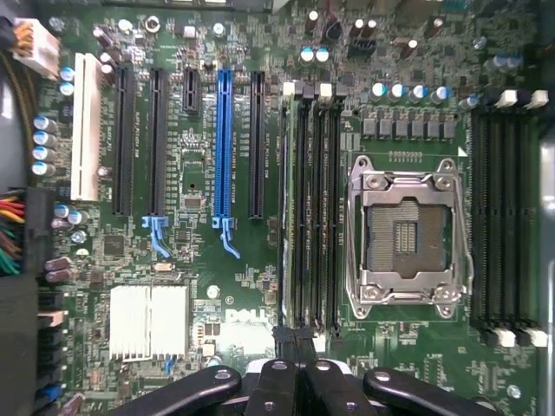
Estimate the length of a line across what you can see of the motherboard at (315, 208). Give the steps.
Real size ≈ 30.2 cm
Opposite edges: (56, 208), (536, 208)
Apparent size = 536 - 56 = 480 px
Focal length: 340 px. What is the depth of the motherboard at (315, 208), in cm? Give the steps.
Depth = focal length * real size / apparent size = 340 * 30.2 / 480 = 21.4 cm
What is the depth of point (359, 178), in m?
0.22
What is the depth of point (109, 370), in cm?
20.8
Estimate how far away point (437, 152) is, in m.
0.22
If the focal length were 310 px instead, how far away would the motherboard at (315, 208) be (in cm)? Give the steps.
Depth = focal length * real size / apparent size = 310 * 30.2 / 480 = 19.5 cm
